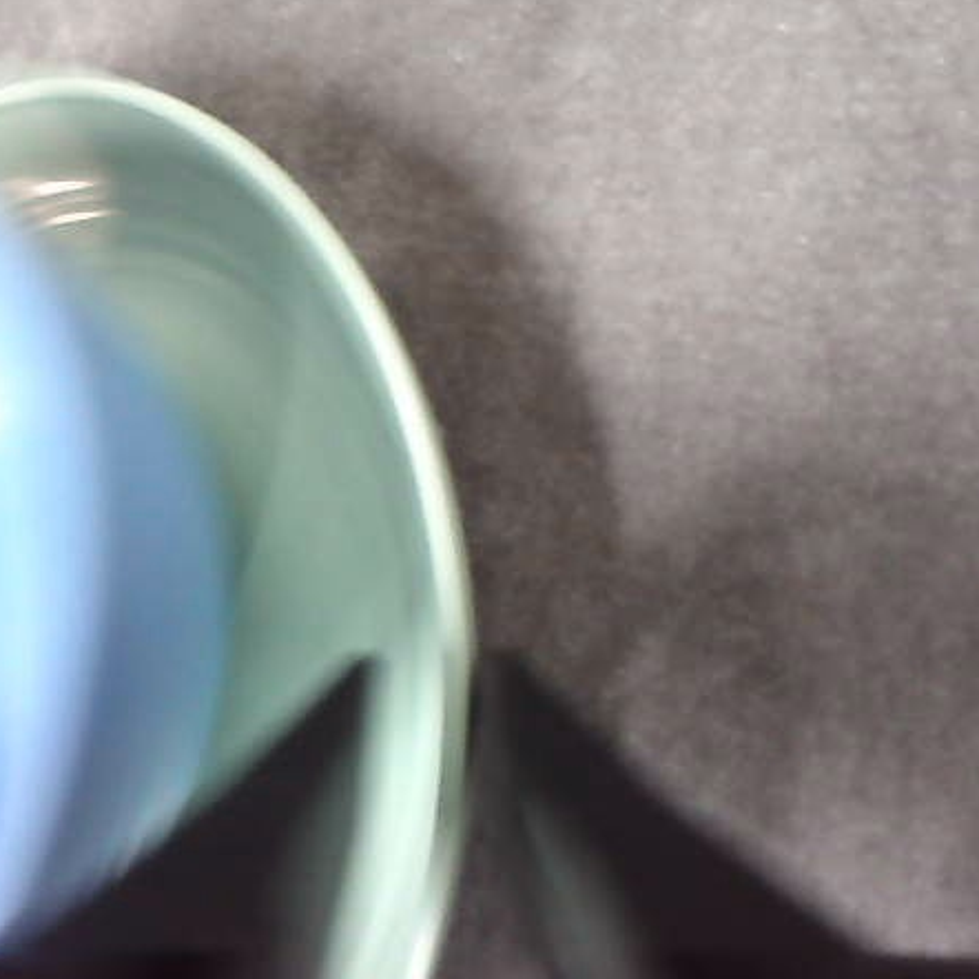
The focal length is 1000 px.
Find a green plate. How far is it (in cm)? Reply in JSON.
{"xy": [173, 220], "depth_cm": 15.6}
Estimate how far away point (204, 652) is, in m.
0.149
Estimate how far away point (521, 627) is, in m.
0.141
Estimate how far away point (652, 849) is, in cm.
7.8
